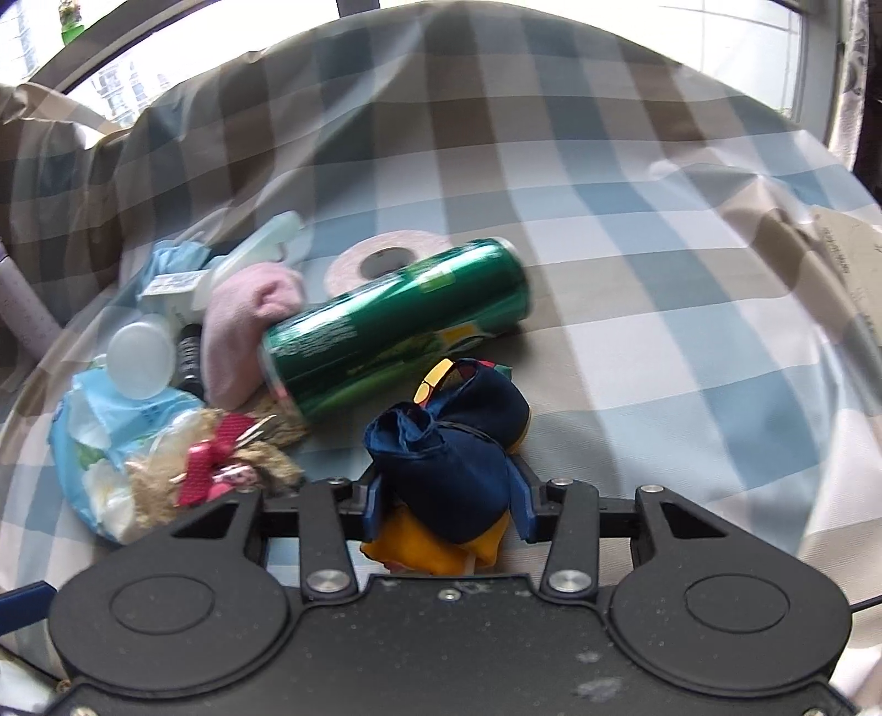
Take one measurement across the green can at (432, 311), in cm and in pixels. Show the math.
Real size ≈ 14.0 cm
Opposite edges: (270, 386), (524, 269)
Size in pixels = √((524 - 270)² + (386 - 269)²) = 280 px
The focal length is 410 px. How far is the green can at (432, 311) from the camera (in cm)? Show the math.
Depth = focal length × real size / size in pixels = 410 × 14.0 / 280 = 20.5 cm
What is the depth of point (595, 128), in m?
0.370
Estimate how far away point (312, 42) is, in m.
0.343
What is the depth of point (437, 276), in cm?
20.2
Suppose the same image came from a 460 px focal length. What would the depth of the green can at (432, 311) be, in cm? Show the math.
Depth = focal length × real size / size in pixels = 460 × 14.0 / 280 = 23.0 cm
